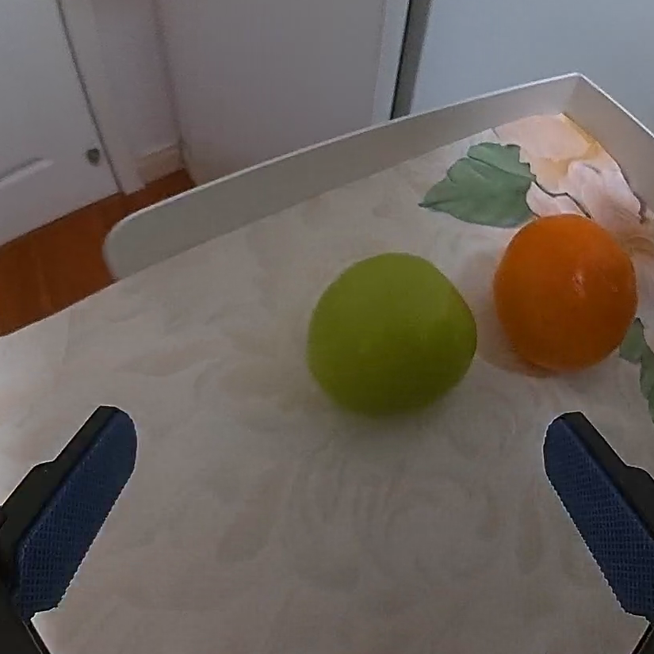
Question: I need the 3D location of the green apple in the camera's coordinate frame (x right, y down, z forward). What is it in cm?
Answer: (1.4, 1.7, 14.1)

